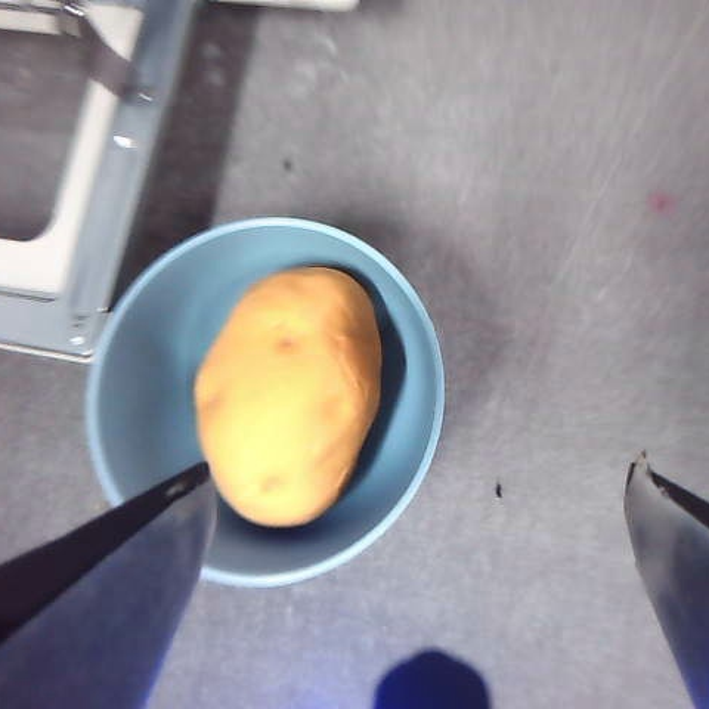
Q1. Measure the width of the potato @ 285,392 from the image.
A) 6.2 centimeters
B) 12.8 centimeters
A1. A

